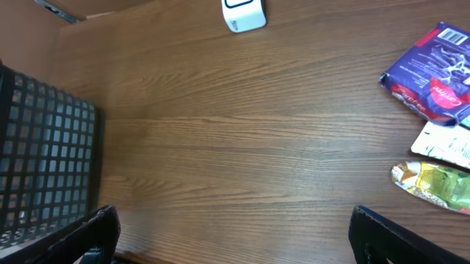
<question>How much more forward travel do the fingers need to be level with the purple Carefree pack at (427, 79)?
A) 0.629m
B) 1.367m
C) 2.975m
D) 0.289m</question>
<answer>D</answer>
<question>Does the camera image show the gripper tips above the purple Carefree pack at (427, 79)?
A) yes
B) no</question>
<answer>B</answer>
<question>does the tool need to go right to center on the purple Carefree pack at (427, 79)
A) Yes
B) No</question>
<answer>A</answer>
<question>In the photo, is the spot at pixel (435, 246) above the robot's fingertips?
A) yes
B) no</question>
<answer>B</answer>
